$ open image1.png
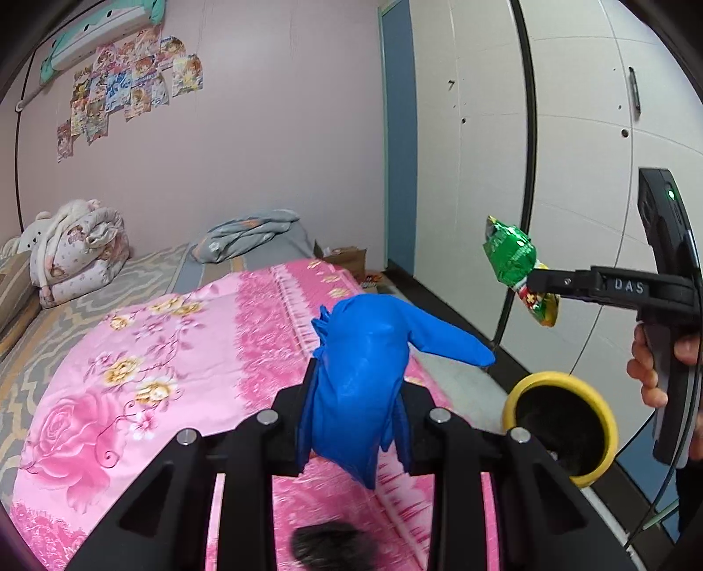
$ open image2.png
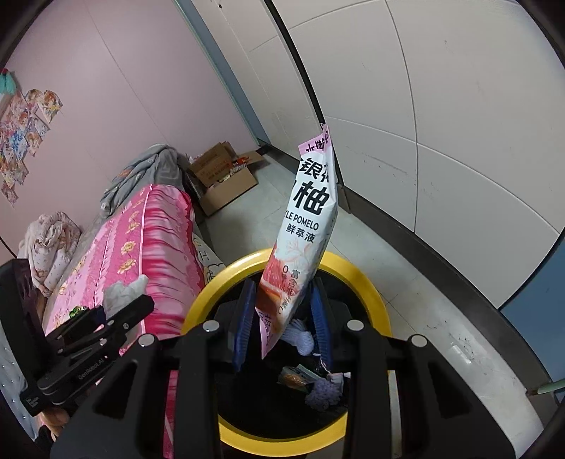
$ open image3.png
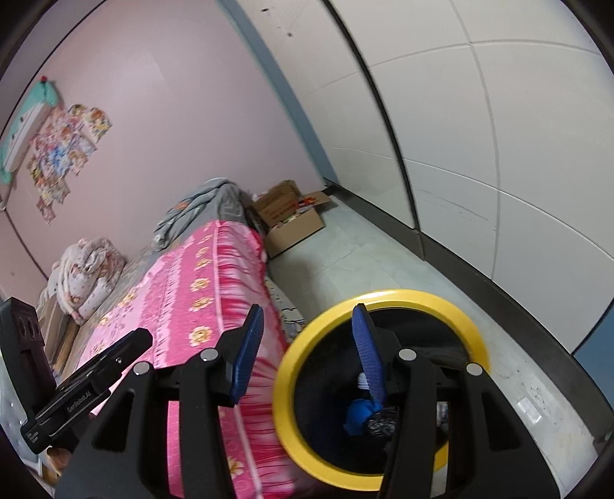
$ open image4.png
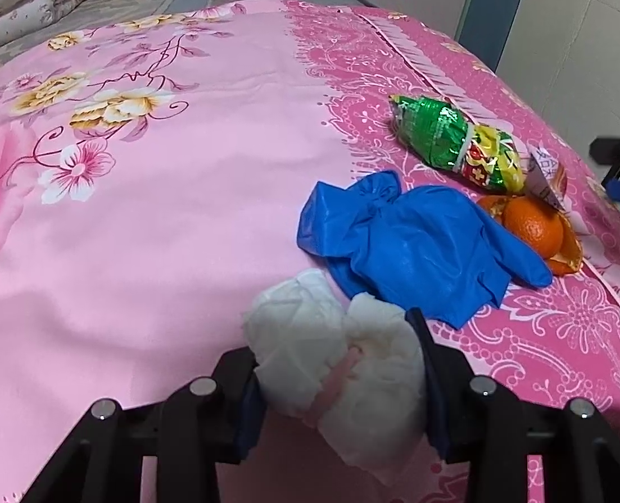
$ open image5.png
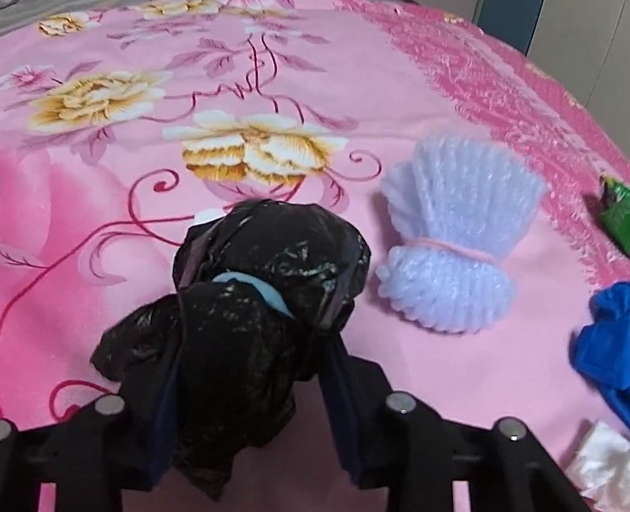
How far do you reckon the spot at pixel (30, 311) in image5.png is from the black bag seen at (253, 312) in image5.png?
103 mm

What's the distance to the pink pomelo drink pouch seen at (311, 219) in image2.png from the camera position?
101 mm

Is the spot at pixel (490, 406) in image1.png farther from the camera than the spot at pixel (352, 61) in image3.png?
Yes

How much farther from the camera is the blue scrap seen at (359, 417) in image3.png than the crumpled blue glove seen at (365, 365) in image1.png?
250 mm

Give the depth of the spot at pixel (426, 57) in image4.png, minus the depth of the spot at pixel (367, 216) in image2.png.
-458 mm

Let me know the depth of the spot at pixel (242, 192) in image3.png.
1699 mm

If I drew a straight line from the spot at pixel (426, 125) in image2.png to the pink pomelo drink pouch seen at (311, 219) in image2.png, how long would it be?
397 mm

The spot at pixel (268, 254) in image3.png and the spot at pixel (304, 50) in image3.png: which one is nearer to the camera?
The spot at pixel (304, 50) in image3.png

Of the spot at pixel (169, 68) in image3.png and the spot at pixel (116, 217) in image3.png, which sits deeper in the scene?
The spot at pixel (116, 217) in image3.png

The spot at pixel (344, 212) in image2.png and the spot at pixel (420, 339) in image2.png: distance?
1015 mm

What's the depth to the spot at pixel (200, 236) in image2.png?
798 mm

